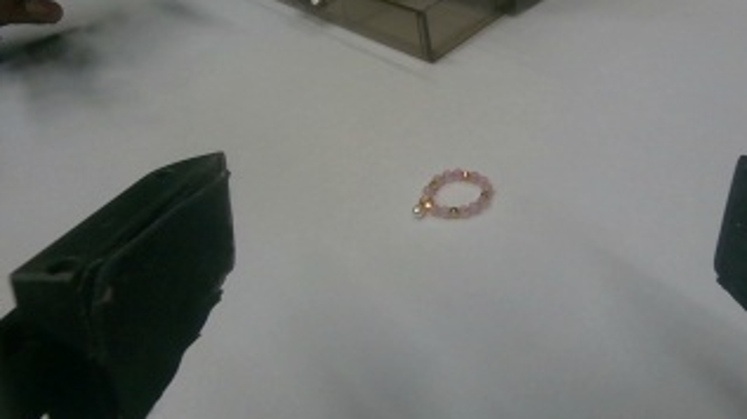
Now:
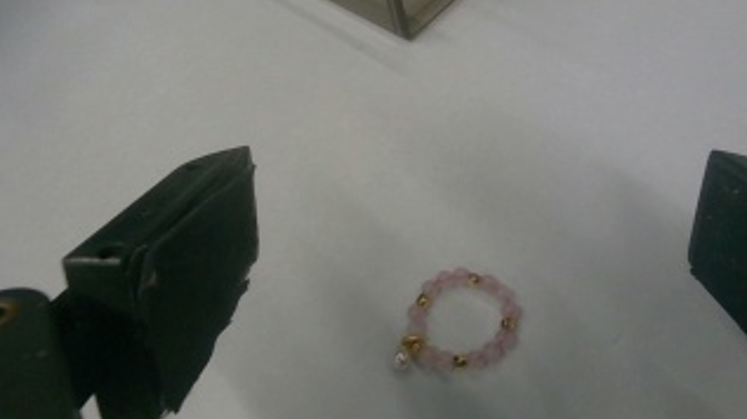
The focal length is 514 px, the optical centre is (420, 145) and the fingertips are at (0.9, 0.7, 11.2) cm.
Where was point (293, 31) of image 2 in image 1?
[352, 59]
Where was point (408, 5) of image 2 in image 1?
[433, 40]
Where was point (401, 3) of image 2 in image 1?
[428, 35]
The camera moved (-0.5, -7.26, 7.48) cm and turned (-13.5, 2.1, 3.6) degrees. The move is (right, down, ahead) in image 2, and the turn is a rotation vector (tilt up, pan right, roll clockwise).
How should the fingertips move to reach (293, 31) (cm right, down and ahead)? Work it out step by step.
Same point in image 1: (352, 59)
Lens distortion: small
Without the rotation = (352, 59) rotated by (13.5, -2.1, -3.6) degrees = (317, -68)
Disparity in y = -68 - 31 = -99 px
Pixels from centre = -68 - 145 = -213 px
Depth = (focal length * move down - pixels from centre * move ahead) / disparity = (514 * (-7.26) - (-213) * 7.48) / (-99) = (-3731.64 - (-1593.24)) / (-99) = -2138.4 / (-99) = 21.6 cm
Right of the camera = (x - centre x) * depth / focal length = (293 - 420) * 21.6 / 514 = -5.3 cm
Down from the camera = (y - centre y) * depth / focal length = (31 - 145) * 21.6 / 514 = -4.8 cm
Offset = (right, down, depth) - fingertips = (-5.3, -4.8, 21.6) - (0.9, 0.7, 11.2) = (-6.2, -5.5, 10.4) cm
Would the fingertips close on that exact spot? no
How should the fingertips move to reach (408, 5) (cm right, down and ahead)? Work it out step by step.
Same point in image 1: (433, 40)
Lens distortion: small
Without the rotation = (433, 40) rotated by (13.5, -2.1, -3.6) degrees = (403, -95)
Disparity in y = -95 - 5 = -100 px
Pixels from centre = -95 - 145 = -240 px
Depth = (focal length * move down - pixels from centre * move ahead) / disparity = (514 * (-7.26) - (-240) * 7.48) / (-100) = (-3731.64 - (-1795.2)) / (-100) = -1936.44 / (-100) = 19.4 cm
Right of the camera = (x - centre x) * depth / focal length = (408 - 420) * 19.4 / 514 = -0.5 cm
Down from the camera = (y - centre y) * depth / focal length = (5 - 145) * 19.4 / 514 = -5.3 cm
Offset = (right, down, depth) - fingertips = (-0.5, -5.3, 19.4) - (0.9, 0.7, 11.2) = (-1.4, -6.0, 8.2) cm
Would the fingertips close on that exact spot? no
